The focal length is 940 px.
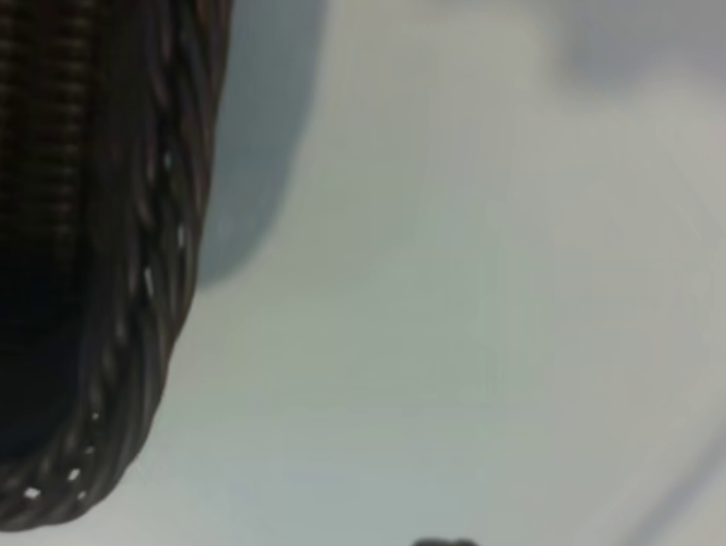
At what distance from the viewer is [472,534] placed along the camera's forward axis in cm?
30.7

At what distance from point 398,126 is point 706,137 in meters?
0.097

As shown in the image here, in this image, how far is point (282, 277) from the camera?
0.988ft

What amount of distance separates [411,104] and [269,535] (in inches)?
5.73

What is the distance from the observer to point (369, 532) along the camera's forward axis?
1.000 feet

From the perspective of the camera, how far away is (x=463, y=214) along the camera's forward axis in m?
0.305

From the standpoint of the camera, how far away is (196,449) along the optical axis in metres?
0.300

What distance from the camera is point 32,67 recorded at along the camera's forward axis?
10.71 inches

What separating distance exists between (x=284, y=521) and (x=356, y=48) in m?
0.152

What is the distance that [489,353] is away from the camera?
12.08 inches

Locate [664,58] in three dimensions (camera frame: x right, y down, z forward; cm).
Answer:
(9.3, -6.7, 30.9)

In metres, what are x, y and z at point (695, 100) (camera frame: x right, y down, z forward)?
(0.103, -0.054, 0.310)

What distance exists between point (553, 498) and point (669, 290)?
0.076 m

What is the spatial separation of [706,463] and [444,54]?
0.155 meters

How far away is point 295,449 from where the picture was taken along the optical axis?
0.303 metres

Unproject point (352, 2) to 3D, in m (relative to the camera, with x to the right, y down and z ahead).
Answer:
(-0.003, -0.084, 0.299)

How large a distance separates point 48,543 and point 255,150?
0.143m

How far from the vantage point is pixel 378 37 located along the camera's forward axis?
0.987 ft
